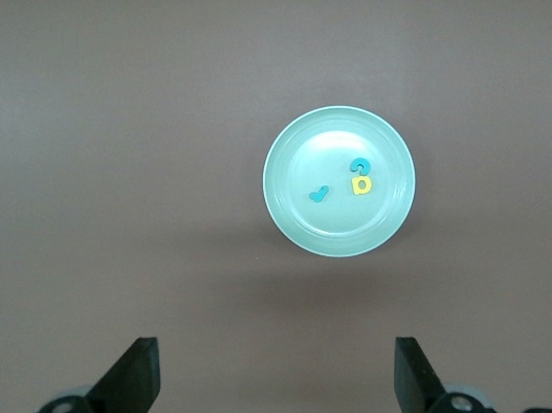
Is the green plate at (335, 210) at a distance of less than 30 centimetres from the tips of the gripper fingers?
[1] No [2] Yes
[1] No
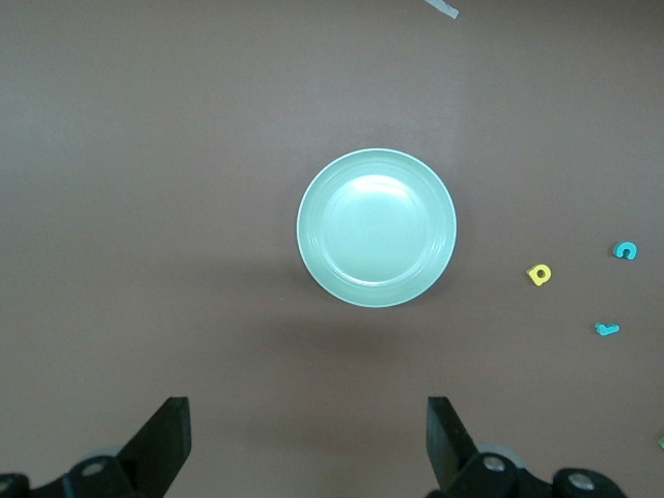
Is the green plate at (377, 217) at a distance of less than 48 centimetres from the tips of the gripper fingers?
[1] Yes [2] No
[1] Yes
